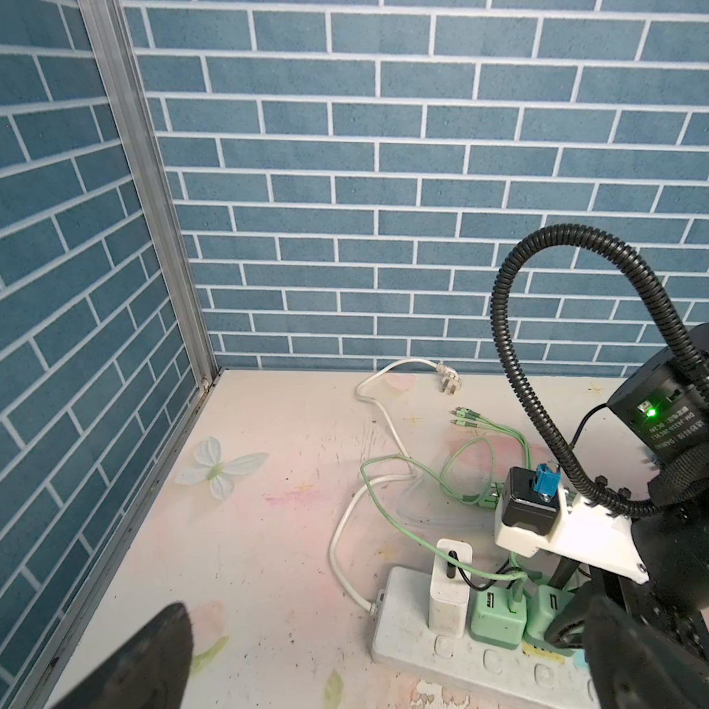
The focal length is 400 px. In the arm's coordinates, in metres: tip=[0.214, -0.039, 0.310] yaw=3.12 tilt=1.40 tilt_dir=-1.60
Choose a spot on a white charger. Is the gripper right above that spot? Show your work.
White charger: at (450, 592)
Spot straight below the gripper: below the image
Offset right in the image ≈ 0.068 m
Offset up in the image ≈ 0.126 m
Image right, in the arm's axes = (cos(yaw), sin(yaw)) = (cos(3.12), sin(3.12)) = (-1.000, 0.022)
Image up, in the arm's axes = (-sin(yaw), cos(yaw)) = (-0.022, -1.000)
Move = offset right × image right + offset up × image up = 0.068 × (-1.000, 0.022) + 0.126 × (-0.022, -1.000) = (-0.071, -0.125) m
Goal = tip + move = (0.214, -0.039) + (-0.071, -0.125) = (0.143, -0.164) m
Length of the move = √((-0.071)² + (-0.125)²) = 0.144 m
Lined up (within 0.02 m)? 0.144 ≥ 0.02, so no
